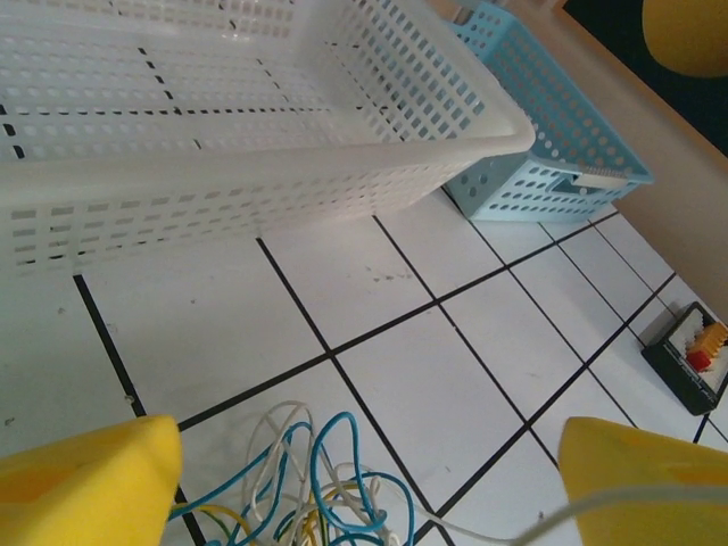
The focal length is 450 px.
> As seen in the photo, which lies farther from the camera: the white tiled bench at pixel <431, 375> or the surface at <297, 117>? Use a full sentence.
Measured from the camera, the farther of the white tiled bench at pixel <431, 375> and the surface at <297, 117> is the surface at <297, 117>.
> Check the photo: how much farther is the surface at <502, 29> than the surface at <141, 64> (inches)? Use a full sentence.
The surface at <502, 29> is more remote from the camera than the surface at <141, 64> by 9.9 inches.
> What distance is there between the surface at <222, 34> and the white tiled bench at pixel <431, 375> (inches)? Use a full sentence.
The distance from the surface at <222, 34> to the white tiled bench at pixel <431, 375> is 12.5 inches.
